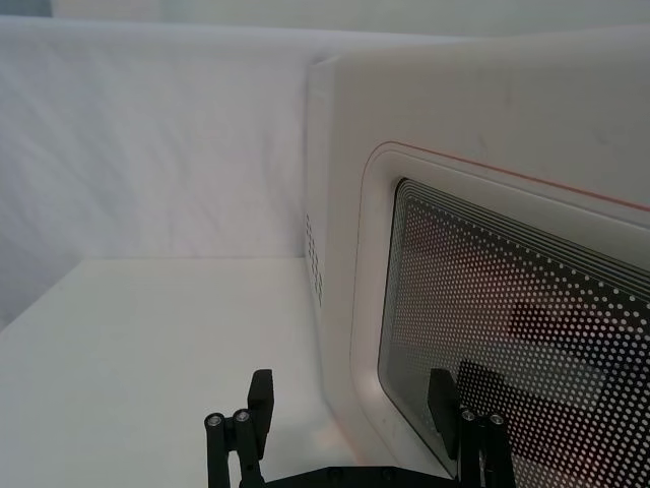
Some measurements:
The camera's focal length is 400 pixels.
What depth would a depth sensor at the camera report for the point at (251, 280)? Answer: 512 millimeters.
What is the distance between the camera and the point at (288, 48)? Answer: 465 millimeters.
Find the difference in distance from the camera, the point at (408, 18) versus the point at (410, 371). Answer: 359 millimeters.
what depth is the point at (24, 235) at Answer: 523 millimeters.
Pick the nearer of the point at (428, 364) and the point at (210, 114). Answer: The point at (428, 364).
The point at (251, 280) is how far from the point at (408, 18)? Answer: 428 millimeters.
